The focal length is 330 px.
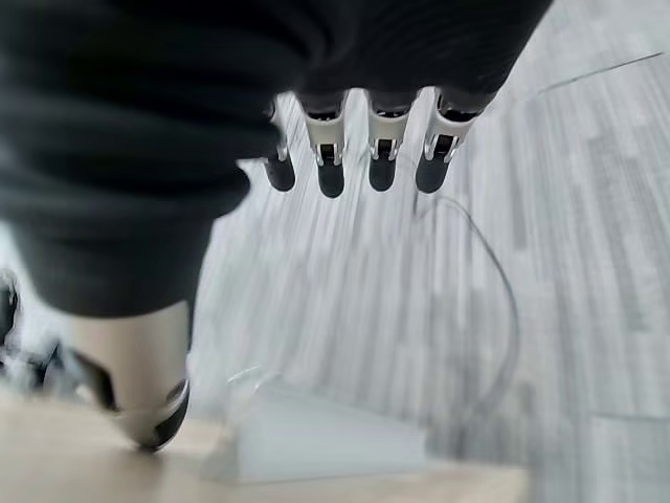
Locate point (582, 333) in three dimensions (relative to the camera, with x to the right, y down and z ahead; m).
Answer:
(0.506, 0.128, 0.638)

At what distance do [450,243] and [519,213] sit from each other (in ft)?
0.56

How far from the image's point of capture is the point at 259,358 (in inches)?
38.11

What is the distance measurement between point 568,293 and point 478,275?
172 mm

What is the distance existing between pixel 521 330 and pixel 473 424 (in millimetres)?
216

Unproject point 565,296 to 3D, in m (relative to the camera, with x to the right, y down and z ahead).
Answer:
(0.504, 0.059, 0.680)

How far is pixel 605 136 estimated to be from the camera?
794 mm

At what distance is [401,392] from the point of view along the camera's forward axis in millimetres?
743

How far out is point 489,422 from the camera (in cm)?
64.0

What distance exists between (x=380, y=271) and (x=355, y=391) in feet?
1.04

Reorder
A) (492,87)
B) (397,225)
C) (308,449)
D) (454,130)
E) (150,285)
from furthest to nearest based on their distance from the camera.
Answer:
(397,225)
(308,449)
(454,130)
(492,87)
(150,285)

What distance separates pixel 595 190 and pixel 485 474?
773 millimetres

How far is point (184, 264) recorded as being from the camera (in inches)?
2.59

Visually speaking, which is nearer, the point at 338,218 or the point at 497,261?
the point at 497,261

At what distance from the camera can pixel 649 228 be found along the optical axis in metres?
0.66

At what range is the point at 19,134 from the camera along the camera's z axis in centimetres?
4.4

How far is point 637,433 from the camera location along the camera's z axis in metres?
0.54

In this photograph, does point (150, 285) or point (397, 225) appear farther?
point (397, 225)

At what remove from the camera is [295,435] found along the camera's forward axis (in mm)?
240

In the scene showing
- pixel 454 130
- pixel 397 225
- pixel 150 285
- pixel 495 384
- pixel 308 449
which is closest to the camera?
pixel 150 285

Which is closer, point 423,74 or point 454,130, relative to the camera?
point 423,74

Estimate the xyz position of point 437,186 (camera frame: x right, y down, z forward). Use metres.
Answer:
(0.066, -0.046, 0.186)

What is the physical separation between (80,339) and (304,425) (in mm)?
212
